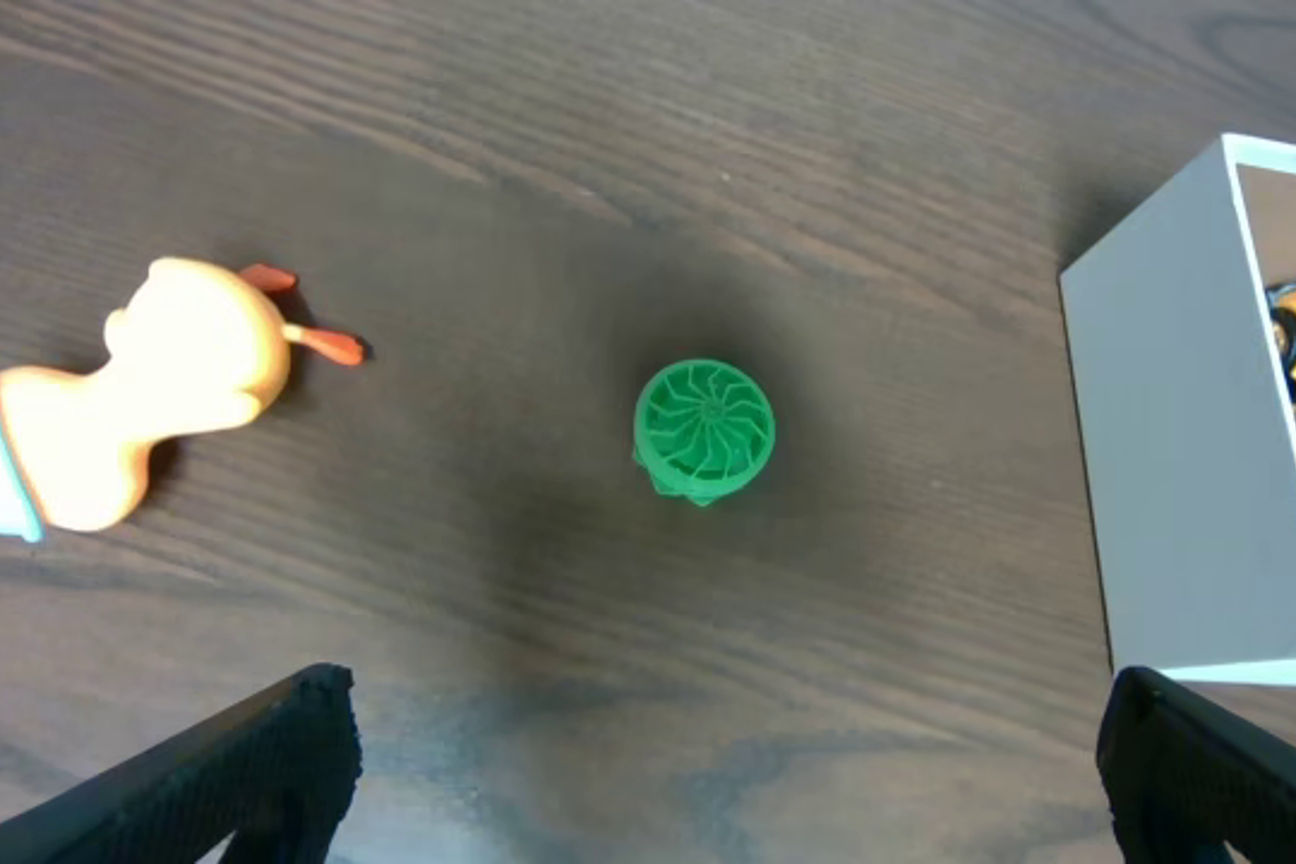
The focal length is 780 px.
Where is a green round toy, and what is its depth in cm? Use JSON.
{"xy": [704, 421], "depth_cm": 28.2}
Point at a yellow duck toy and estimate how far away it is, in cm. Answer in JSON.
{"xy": [54, 430], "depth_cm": 22.6}
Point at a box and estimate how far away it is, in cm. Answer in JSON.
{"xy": [1285, 579], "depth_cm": 23.2}
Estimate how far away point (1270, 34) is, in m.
0.47
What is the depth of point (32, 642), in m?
0.24
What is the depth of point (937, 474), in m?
0.33
